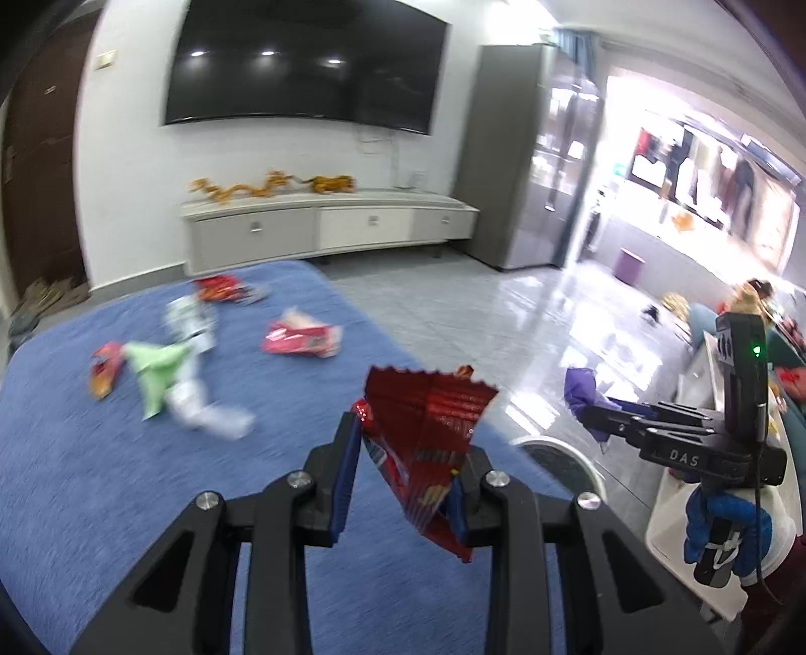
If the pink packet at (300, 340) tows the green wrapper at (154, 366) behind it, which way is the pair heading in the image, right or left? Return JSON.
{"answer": "right"}
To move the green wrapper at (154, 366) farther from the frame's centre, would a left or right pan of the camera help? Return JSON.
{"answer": "right"}
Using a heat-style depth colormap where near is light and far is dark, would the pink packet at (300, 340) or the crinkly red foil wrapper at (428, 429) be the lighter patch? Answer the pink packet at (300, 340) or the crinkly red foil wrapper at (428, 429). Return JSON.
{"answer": "the crinkly red foil wrapper"}
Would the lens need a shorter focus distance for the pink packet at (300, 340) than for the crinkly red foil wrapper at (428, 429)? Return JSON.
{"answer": "no"}
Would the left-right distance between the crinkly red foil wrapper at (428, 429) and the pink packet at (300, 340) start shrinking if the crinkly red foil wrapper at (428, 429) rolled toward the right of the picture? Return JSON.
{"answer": "no"}
